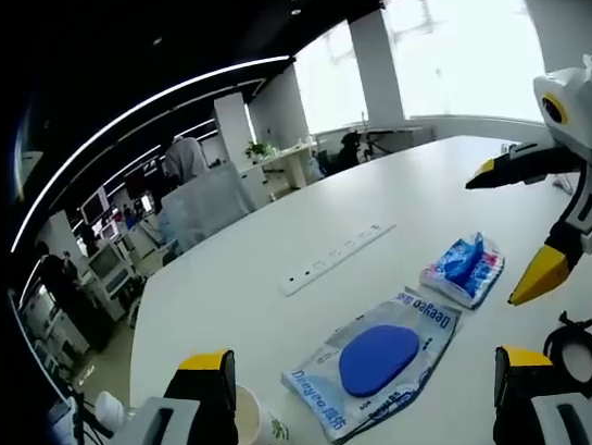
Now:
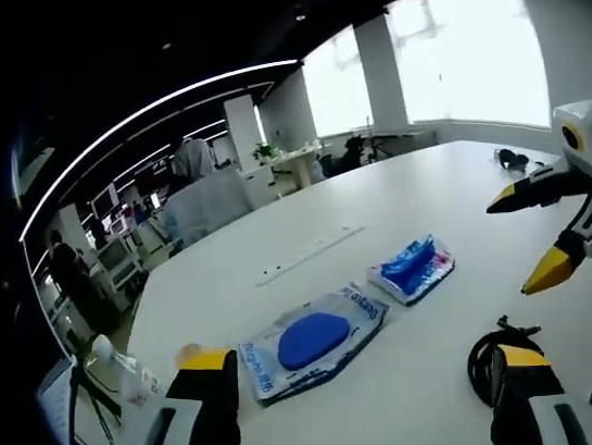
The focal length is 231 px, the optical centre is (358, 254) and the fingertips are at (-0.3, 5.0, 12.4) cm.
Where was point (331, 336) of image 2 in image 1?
[404, 352]
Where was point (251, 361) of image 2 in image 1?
[309, 394]
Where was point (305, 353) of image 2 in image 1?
[377, 375]
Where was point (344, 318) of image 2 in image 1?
[411, 329]
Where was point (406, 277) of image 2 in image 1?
[464, 279]
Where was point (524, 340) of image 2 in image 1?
[581, 333]
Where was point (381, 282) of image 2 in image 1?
[442, 285]
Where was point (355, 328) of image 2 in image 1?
[427, 339]
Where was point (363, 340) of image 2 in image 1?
[440, 352]
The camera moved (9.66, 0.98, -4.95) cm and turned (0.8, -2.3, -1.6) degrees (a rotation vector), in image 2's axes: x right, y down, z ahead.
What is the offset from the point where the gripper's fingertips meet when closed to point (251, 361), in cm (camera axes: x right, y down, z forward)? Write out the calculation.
Same point in image 1: (309, 394)
Lens distortion: too large to triangulate
Estimated depth: about 26.7 cm
Right of the camera: about -14.7 cm
Down from the camera: about 14.7 cm
Offset = (right, down, depth) - fingertips = (-14.7, 14.7, 26.7) - (-0.3, 5.0, 12.4) = (-14.4, 9.7, 14.3) cm
Between the fingers? no
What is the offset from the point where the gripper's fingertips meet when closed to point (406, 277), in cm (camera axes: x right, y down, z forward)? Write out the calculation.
Same point in image 1: (464, 279)
Lens distortion: too large to triangulate
Estimated depth: about 36.6 cm
Right of the camera: about 7.8 cm
Down from the camera: about 3.8 cm
Offset = (right, down, depth) - fingertips = (7.8, 3.8, 36.6) - (-0.3, 5.0, 12.4) = (8.1, -1.2, 24.2) cm
Between the fingers? no
